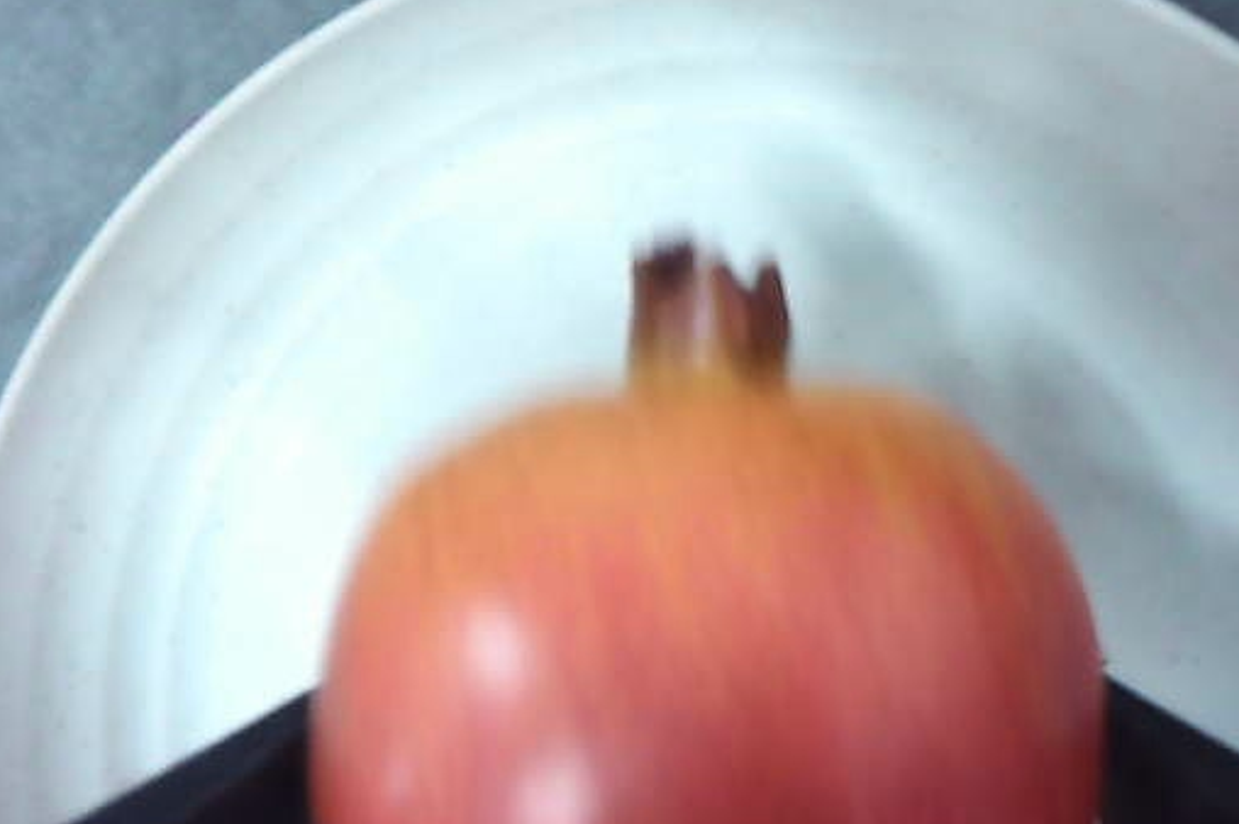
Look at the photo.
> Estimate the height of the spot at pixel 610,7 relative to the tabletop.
0.023 m.
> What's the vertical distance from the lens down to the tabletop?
0.151 m.
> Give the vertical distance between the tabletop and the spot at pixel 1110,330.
0.000 m.
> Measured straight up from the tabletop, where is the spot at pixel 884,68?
0.016 m.
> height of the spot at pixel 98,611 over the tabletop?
0.017 m.
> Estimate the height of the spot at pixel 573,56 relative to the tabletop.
0.020 m.
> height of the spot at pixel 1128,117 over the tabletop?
0.015 m.
